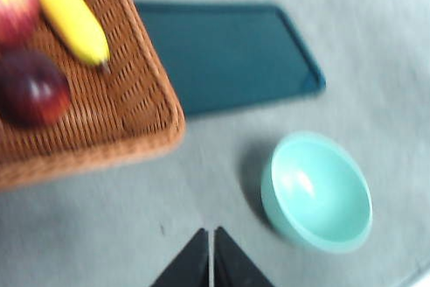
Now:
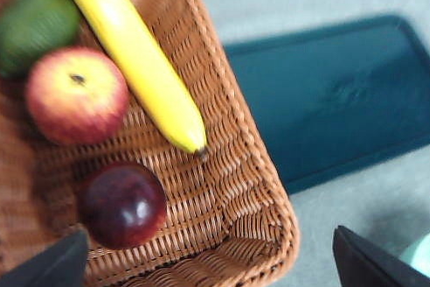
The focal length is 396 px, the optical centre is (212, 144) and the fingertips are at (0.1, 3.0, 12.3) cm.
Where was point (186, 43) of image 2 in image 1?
out of view
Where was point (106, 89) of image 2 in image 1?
out of view
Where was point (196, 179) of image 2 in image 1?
[99, 94]
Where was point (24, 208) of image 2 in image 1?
out of view
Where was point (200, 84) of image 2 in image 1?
[107, 16]
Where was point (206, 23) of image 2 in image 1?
out of view
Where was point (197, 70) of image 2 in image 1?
[104, 5]
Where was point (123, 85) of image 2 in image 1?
out of view
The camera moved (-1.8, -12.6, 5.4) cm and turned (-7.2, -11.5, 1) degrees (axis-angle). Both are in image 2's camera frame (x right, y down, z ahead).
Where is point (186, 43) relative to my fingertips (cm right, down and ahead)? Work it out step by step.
Same point in image 1: out of view, so can't triangulate
Depth ≈ 34.8 cm
Right of the camera = (x - centre x) * depth / focal length = (186 - 212) * 34.8 / 396 = -2.3 cm
Down from the camera = (y - centre y) * depth / focal length = (43 - 144) * 34.8 / 396 = -8.9 cm
From the fingertips = (right, down, depth) - fingertips = (-2.3, -8.9, 34.8) - (0.1, 3.0, 12.3) = (-2.4, -11.9, 22.5) cm
Between the fingers? no
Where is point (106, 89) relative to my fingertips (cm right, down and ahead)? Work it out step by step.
Same point in image 1: out of view, so can't triangulate
Depth ≈ 27.5 cm
Right of the camera = (x - centre x) * depth / focal length = (106 - 212) * 27.5 / 396 = -7.4 cm
Down from the camera = (y - centre y) * depth / focal length = (89 - 144) * 27.5 / 396 = -3.8 cm
From the fingertips = (right, down, depth) - fingertips = (-7.4, -3.8, 27.5) - (0.1, 3.0, 12.3) = (-7.5, -6.8, 15.2) cm
Between the fingers? no
